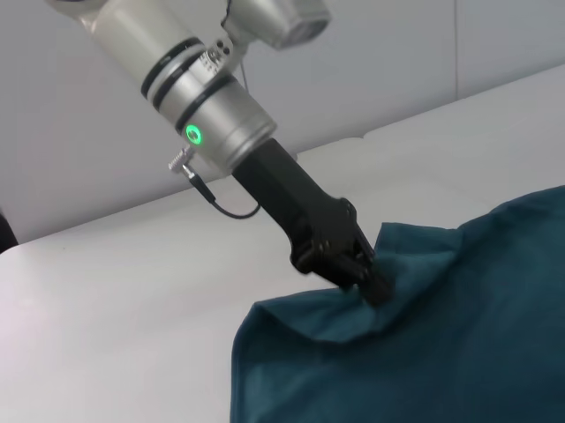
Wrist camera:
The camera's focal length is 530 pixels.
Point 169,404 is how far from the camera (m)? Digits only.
0.464
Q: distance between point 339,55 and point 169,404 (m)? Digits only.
0.607
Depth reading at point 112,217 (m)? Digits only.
0.815
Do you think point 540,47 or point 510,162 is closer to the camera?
point 510,162
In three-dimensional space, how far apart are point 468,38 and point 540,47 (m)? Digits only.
0.170
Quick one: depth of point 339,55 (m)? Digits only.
0.863
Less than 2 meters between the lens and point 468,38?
yes
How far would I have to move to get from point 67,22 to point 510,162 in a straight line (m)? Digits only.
0.614
